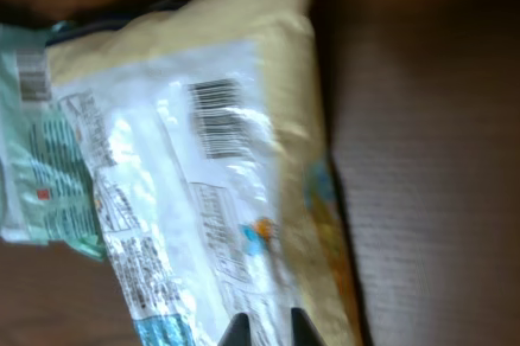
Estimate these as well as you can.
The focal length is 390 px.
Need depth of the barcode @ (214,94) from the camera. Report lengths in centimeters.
13.2 cm
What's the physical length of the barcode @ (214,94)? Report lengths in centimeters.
2.6 cm
